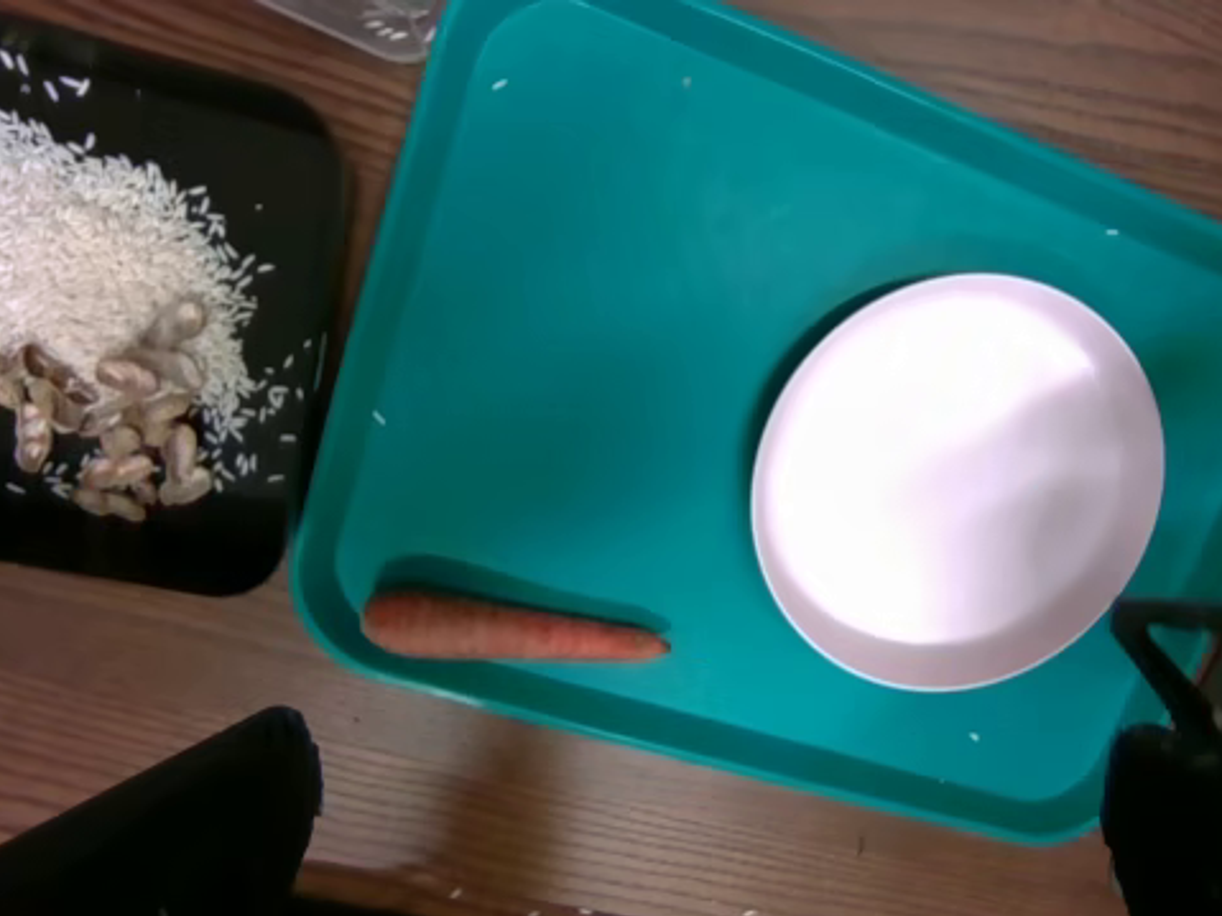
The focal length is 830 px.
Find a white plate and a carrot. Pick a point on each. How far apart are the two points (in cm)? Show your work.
White plate: pixel (957, 483), depth: about 37.5 cm
Carrot: pixel (432, 626), depth: about 34.2 cm
Difference in the image plane: about 23.4 cm
Depth difference = 37.5 - 34.2 = 3.3 cm
Distance = sqrt(difference in the image plane^2 + depth difference^2) = sqrt(23.4^2 + 3.3^2) = 23.6 cm
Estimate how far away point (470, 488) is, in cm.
35.1
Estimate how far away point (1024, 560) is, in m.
0.388
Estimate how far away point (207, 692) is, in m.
0.361
